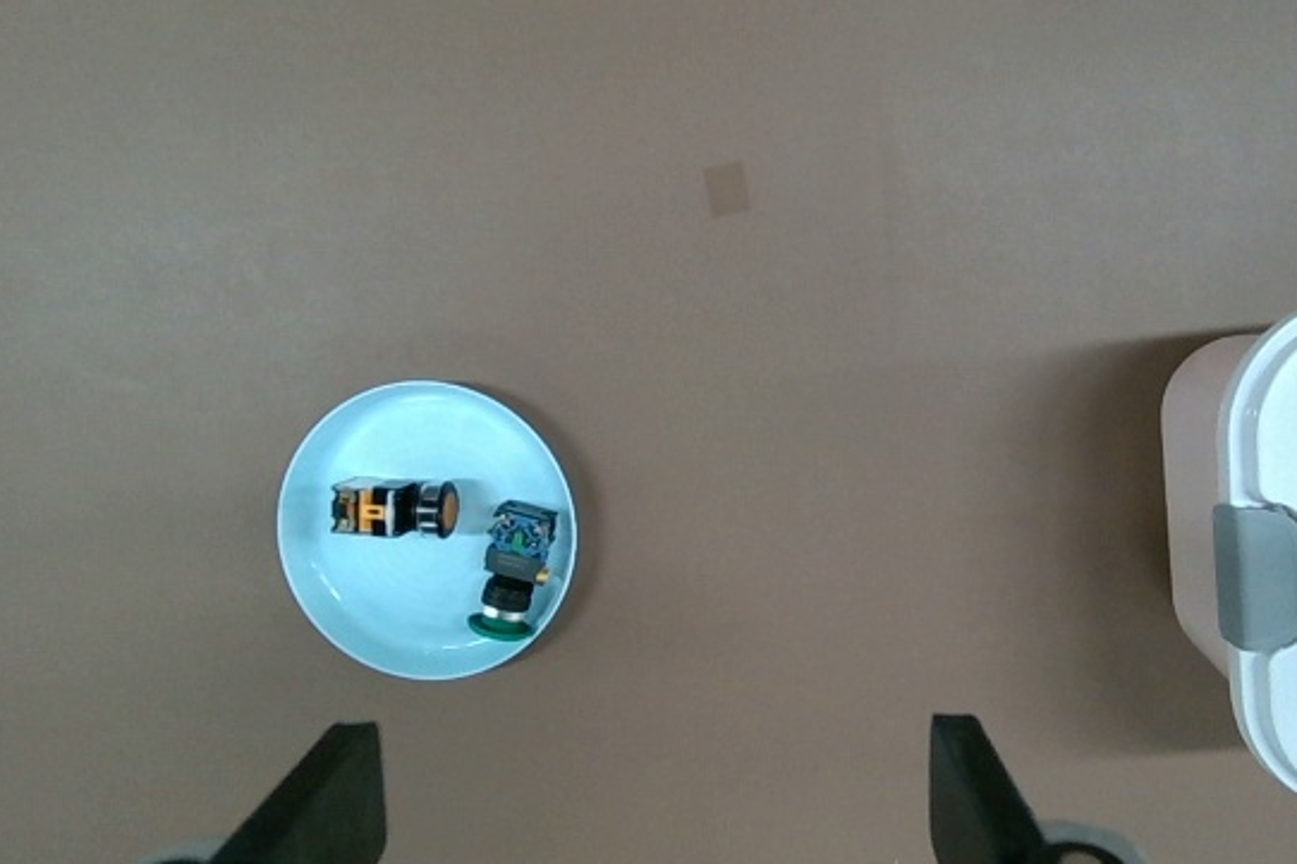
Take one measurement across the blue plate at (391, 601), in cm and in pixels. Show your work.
Physical size ≈ 18.4 cm
Edges: (427, 381), (427, 678)
Size in the image = 678 − 381 = 297 px
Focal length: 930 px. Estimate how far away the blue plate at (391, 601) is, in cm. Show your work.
Depth = focal length × physical size / size in the image = 930 × 18.4 / 297 = 57.6 cm
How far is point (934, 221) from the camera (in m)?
0.551
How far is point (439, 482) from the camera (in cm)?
56.1
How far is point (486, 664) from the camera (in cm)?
56.4
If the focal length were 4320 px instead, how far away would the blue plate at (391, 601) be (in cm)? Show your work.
Depth = focal length × physical size / size in the image = 4320 × 18.4 / 297 = 267.6 cm
